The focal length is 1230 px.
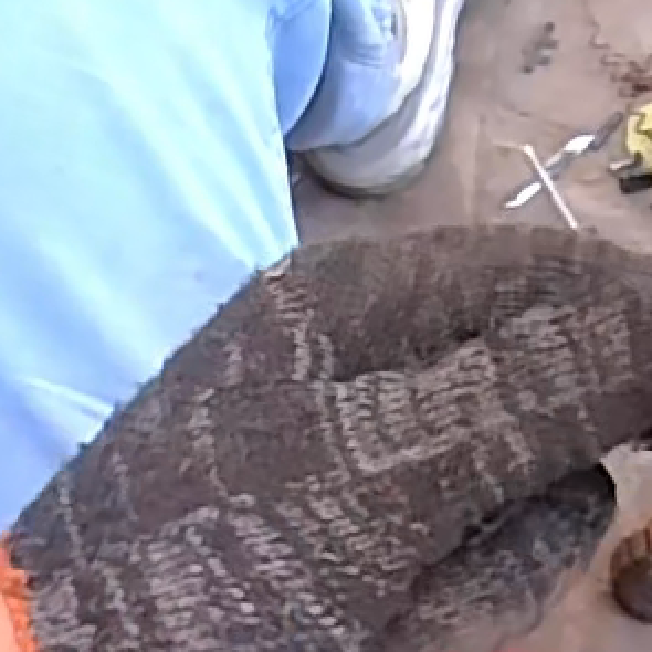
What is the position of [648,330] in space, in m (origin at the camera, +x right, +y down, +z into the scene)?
(0.049, 0.001, 0.187)

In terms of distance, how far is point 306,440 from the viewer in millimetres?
189

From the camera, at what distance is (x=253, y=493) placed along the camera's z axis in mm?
189

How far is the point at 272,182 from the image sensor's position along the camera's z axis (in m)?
0.38

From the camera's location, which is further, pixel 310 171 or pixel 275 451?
pixel 310 171

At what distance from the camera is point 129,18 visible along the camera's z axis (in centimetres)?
31.3

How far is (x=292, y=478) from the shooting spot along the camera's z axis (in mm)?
187

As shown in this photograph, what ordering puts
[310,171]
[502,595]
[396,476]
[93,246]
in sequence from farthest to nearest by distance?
[310,171] > [93,246] > [502,595] > [396,476]

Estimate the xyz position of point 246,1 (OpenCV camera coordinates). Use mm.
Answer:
(-24, -96, 359)

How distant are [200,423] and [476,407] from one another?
4.3cm

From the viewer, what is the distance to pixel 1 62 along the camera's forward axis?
0.30 m

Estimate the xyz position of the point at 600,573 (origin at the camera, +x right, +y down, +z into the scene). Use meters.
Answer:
(0.168, 0.151, 0.763)

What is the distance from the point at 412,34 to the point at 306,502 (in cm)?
54.2

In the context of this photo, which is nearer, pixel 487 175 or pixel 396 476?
pixel 396 476

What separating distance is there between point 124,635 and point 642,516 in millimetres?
630

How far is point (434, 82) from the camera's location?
0.74 meters

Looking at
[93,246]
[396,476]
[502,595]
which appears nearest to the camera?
[396,476]

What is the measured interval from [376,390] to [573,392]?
0.03 meters

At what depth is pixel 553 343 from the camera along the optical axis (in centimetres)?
19.3

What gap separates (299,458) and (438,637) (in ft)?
0.14

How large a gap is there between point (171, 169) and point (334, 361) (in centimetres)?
14.5

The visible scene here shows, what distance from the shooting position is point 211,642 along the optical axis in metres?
0.19

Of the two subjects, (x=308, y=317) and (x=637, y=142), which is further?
(x=637, y=142)
